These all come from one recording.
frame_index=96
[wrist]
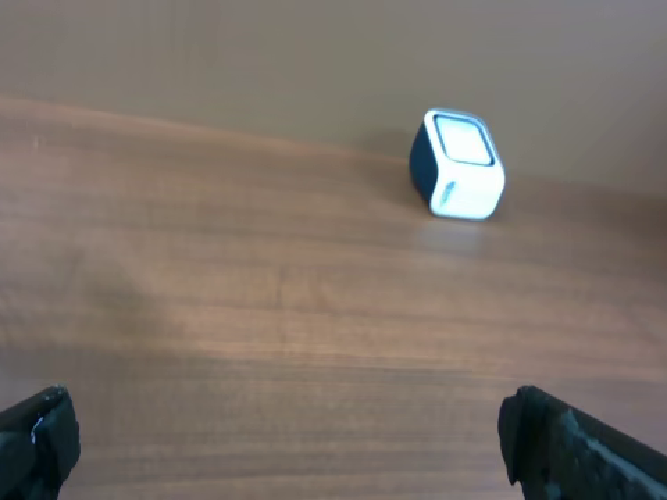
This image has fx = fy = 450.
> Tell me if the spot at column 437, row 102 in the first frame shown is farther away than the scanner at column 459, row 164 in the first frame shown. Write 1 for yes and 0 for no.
1
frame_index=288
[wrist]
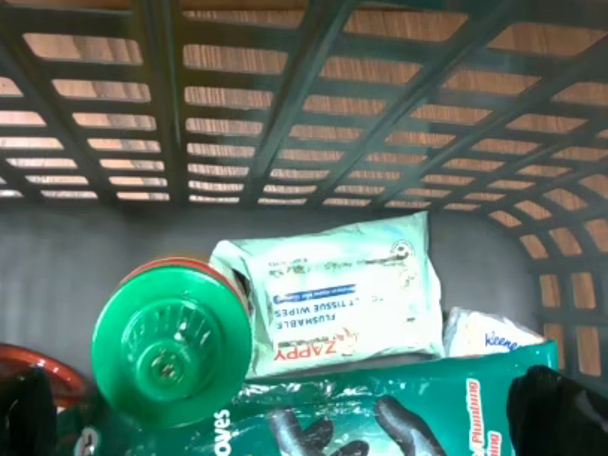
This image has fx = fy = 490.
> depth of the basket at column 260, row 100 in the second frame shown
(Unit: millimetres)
It's about 147 millimeters away.
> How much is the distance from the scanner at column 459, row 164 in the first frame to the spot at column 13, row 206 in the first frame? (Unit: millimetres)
Around 462 millimeters, point to point.
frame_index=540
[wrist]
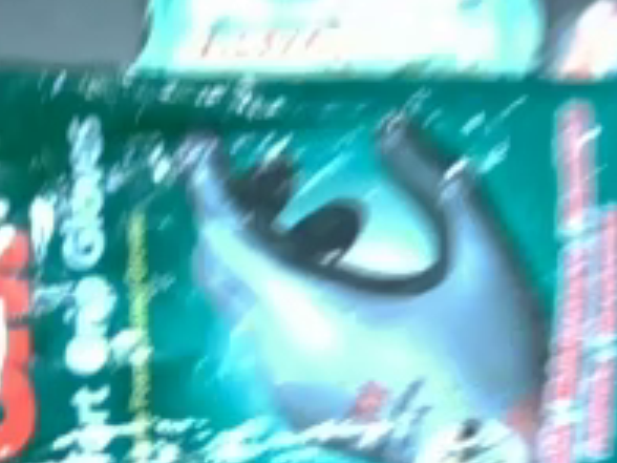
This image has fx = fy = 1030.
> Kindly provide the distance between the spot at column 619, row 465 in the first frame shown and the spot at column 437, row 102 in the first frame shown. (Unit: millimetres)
Just about 625 millimeters.
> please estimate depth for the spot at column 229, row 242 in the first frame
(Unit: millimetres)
The depth is 415 millimeters.
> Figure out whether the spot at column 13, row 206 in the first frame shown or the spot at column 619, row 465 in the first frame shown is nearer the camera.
the spot at column 619, row 465 in the first frame shown
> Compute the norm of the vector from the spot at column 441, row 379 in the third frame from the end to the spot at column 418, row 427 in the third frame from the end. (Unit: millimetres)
Roughly 51 millimeters in a straight line.
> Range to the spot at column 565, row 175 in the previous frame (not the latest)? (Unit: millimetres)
I'd estimate 218 millimeters.
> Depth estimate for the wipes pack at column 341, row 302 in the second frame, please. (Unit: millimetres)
Roughly 256 millimeters from the viewpoint.
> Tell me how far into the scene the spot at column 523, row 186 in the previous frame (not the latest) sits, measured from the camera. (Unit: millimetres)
Its depth is about 234 millimeters.
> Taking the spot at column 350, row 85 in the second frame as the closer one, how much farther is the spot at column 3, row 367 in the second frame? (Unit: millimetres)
The gap is 74 millimeters.
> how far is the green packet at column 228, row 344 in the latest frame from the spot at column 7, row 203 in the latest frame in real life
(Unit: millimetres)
Best guess: 66 millimeters.
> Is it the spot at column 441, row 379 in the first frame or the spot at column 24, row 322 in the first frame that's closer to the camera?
Closer: the spot at column 24, row 322 in the first frame
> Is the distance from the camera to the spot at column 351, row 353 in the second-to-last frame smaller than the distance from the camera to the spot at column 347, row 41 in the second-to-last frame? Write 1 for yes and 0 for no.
0
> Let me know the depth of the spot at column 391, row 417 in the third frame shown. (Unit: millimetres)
It's about 272 millimeters away.
